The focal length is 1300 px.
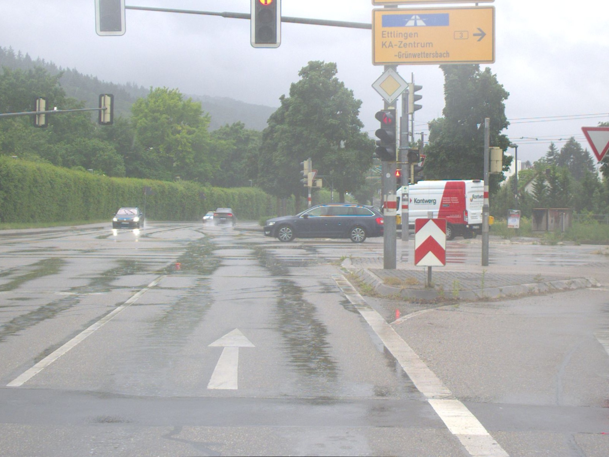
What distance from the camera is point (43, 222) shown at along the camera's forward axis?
74664 millimetres

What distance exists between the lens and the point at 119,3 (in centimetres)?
2770

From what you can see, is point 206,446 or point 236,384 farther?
point 236,384

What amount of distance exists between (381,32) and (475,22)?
6.53 feet

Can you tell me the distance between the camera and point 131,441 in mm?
8213

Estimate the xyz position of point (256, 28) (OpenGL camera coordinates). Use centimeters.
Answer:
(-102, 423, -2784)

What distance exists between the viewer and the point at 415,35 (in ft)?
91.1

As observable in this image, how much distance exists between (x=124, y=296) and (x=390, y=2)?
10.9m

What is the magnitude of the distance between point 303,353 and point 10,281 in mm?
5838

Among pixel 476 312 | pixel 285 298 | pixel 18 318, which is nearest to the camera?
pixel 18 318

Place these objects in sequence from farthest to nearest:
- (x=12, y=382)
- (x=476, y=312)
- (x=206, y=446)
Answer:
(x=476, y=312) → (x=12, y=382) → (x=206, y=446)

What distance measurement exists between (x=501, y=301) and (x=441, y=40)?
28.5 ft

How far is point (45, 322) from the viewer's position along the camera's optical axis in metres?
15.7

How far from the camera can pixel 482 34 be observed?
27.6 meters

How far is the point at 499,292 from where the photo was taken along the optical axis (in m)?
20.8

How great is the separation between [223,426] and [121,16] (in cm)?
2025

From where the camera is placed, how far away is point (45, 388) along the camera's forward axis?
10488 millimetres

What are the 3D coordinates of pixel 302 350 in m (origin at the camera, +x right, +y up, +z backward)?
(-0.03, -1.93, -20.79)

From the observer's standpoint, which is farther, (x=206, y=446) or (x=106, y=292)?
(x=106, y=292)

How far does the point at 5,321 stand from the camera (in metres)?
15.7

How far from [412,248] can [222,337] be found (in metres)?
7.06

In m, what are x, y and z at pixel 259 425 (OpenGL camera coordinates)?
(-0.30, -1.31, -8.75)

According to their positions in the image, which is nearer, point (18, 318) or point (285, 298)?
point (18, 318)
